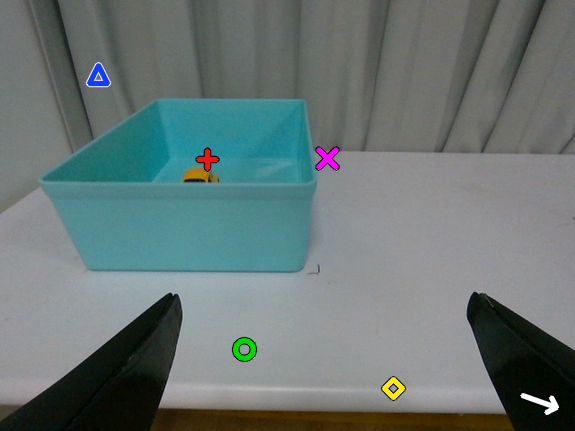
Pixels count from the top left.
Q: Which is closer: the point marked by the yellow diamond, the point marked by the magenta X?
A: the point marked by the yellow diamond
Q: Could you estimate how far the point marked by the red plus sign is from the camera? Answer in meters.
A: 0.613 metres
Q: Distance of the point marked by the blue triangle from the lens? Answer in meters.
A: 0.584 metres
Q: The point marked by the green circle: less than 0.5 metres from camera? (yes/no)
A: yes
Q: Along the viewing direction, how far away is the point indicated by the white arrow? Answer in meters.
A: 0.071 metres
